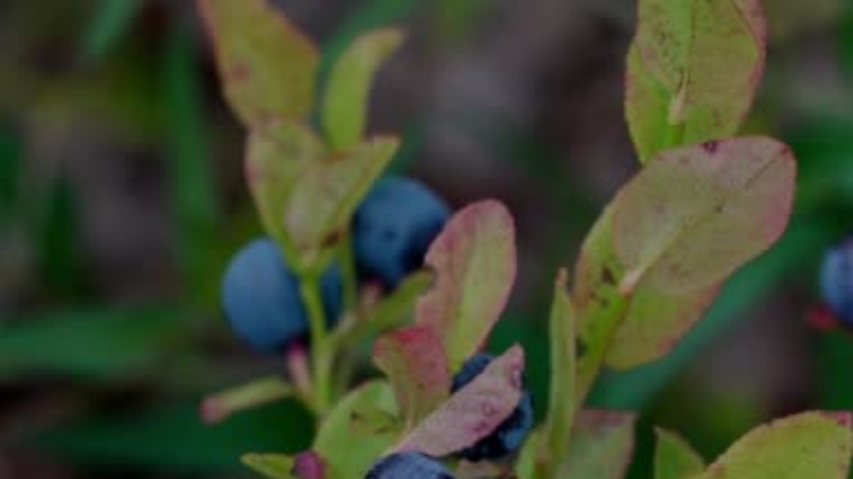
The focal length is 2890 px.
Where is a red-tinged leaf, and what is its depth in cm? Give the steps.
Position in the image: (702, 212)
Edges: (620, 264), (793, 157)
Apparent size = √((793 - 620)² + (264 - 157)²) = 203 px
Physical size ≈ 1.2 cm
Depth = focal length × physical size / apparent size = 2890 × 1.2 / 203 = 17.1 cm
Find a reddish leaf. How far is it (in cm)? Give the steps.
Position in the image: (471, 277)
Edges: (448, 364), (491, 199)
Apparent size = √((491 - 448)² + (364 - 199)²) = 171 px
Physical size ≈ 1.0 cm
Depth = focal length × physical size / apparent size = 2890 × 1.0 / 171 = 16.9 cm
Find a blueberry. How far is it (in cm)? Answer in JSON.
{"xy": [270, 297], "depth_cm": 20.8}
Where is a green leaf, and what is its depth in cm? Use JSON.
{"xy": [346, 473], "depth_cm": 17.9}
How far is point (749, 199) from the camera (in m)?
0.175
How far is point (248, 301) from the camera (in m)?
0.208
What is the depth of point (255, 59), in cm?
20.1
